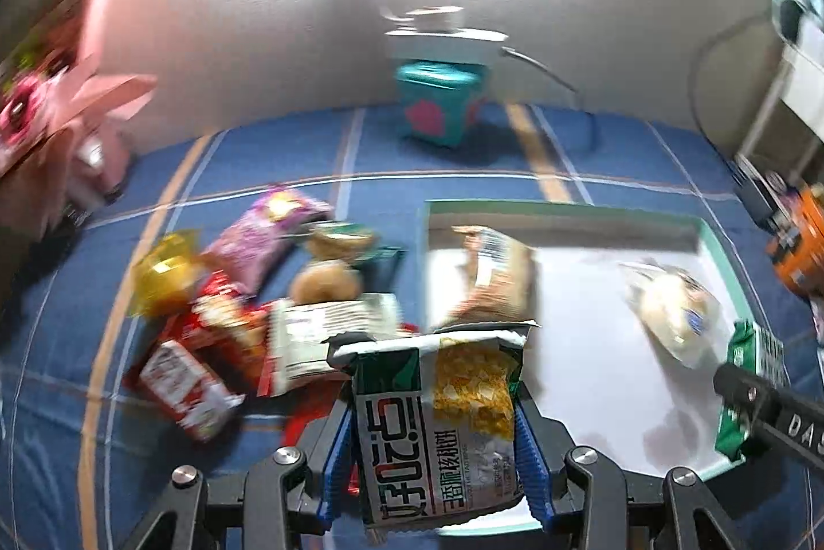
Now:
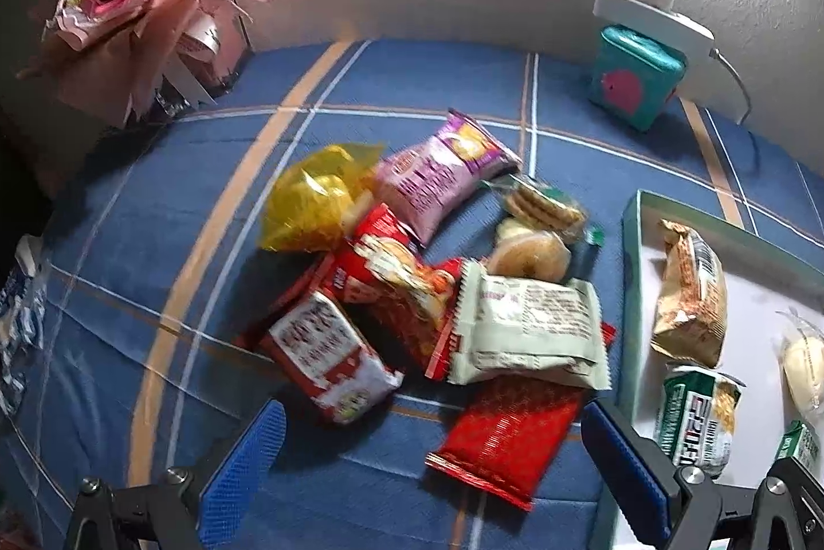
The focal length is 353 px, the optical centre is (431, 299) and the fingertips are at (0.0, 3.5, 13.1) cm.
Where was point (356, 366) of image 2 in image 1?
[203, 392]
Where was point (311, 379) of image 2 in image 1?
[173, 407]
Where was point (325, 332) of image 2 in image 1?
[176, 369]
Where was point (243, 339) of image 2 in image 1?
[126, 382]
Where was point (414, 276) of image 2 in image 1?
[233, 318]
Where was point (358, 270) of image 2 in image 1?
[197, 322]
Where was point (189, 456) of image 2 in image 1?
[122, 495]
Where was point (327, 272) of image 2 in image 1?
[172, 327]
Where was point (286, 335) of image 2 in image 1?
[150, 375]
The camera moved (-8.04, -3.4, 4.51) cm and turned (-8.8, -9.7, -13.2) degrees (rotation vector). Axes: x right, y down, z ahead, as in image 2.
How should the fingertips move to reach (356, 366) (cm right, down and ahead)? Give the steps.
In image 1: (203, 392)
Lens distortion: too large to triangulate
Depth ≈ 16.4 cm
Right of the camera = (x − centre x) × depth ÷ focal length = (356 − 431) × 16.4 ÷ 353 = -3.5 cm
Down from the camera = (y − centre y) × depth ÷ focal length = (366 − 299) × 16.4 ÷ 353 = 3.1 cm
Offset = (right, down, depth) − fingertips = (-3.5, 3.1, 16.4) − (0.0, 3.5, 13.1) = (-3.5, -0.4, 3.3) cm
Between the fingers? no
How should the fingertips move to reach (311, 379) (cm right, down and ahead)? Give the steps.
In image 1: (173, 407)
Lens distortion: too large to triangulate
Depth ≈ 15.7 cm
Right of the camera ≈ -5.7 cm
Down from the camera ≈ 3.8 cm
Offset = (right, down, depth) − fingertips = (-5.7, 3.8, 15.7) − (0.0, 3.5, 13.1) = (-5.7, 0.3, 2.6) cm
Between the fingers? no
